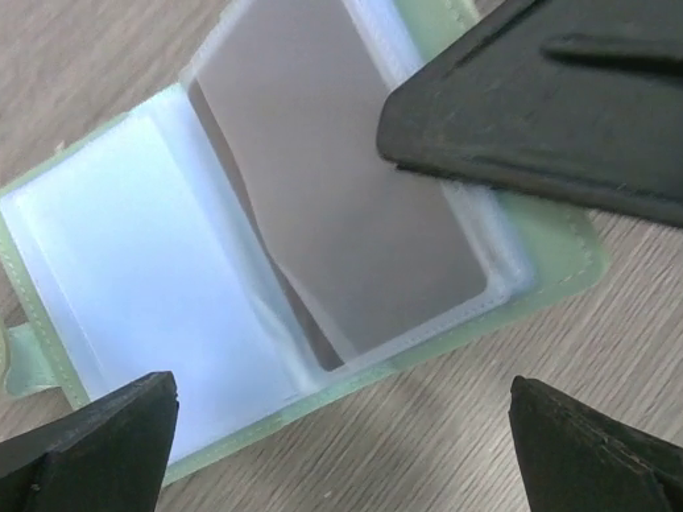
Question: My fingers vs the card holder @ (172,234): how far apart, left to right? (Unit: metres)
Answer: 0.045 m left.

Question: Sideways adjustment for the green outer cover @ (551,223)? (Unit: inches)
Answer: 1.6 in right.

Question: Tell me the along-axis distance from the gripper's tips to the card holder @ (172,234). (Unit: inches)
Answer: Around 1.3 in.

